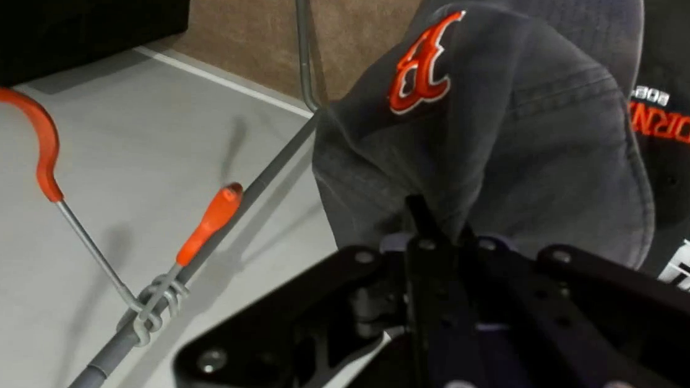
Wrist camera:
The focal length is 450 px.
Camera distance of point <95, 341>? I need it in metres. Roughly 0.728 m
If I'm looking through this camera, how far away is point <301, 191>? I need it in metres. Roughly 1.197 m
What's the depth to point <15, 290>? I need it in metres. Roughly 0.757 m
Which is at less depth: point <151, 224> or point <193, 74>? Point <151, 224>
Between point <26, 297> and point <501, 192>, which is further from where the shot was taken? Point <26, 297>
